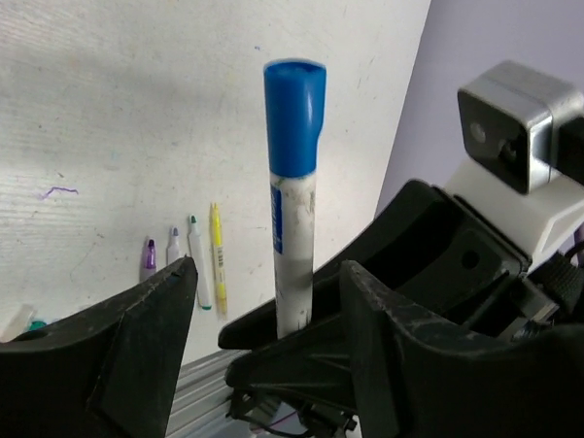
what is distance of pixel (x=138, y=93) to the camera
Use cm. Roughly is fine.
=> I'd estimate 28 centimetres.
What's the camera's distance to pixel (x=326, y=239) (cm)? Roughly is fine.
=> Somewhere near 60 centimetres.
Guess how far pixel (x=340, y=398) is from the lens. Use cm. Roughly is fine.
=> Close to 17 centimetres.
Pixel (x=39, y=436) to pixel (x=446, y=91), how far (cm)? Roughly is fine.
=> It's about 77 centimetres.
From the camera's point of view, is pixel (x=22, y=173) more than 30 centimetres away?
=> No.
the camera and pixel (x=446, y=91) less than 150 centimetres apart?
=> Yes.
